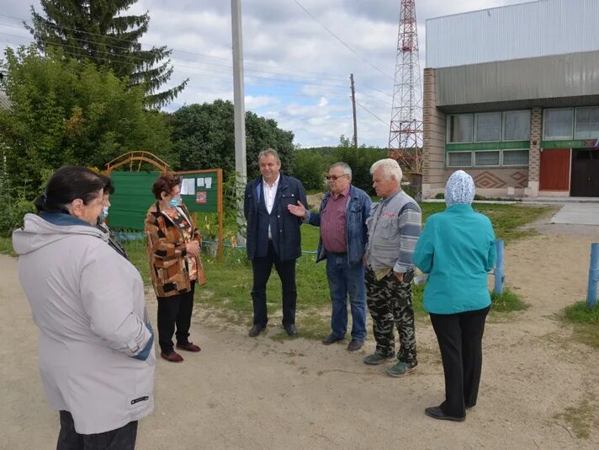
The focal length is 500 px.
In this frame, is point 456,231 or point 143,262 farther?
point 143,262

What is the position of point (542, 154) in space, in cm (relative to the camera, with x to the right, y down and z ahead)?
(1140, -330, 2349)

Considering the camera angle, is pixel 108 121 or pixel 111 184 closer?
pixel 111 184

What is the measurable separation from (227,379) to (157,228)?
141cm

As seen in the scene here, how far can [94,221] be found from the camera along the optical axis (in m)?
2.16

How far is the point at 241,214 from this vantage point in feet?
28.8

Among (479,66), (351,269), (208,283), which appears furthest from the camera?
(479,66)

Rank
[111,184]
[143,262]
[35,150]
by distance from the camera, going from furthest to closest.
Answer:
[35,150]
[143,262]
[111,184]

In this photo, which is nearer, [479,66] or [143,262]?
[143,262]

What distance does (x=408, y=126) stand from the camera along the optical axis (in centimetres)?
3726

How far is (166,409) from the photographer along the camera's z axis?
363 cm

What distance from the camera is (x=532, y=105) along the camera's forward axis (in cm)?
2283

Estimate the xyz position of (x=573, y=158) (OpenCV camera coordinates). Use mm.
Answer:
(12640, -3047, 23071)

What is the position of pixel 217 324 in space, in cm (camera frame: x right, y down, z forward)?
(-92, 112, 563)

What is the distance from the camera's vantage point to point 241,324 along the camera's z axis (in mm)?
5602

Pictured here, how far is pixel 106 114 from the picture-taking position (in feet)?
43.5

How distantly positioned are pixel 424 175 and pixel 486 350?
67.4 ft

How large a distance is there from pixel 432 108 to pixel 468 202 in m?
21.8

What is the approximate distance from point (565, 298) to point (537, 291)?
0.46 m

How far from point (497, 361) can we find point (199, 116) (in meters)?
23.1

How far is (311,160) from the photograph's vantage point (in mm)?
35433

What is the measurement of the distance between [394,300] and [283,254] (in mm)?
1324

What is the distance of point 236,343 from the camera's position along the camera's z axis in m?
5.02
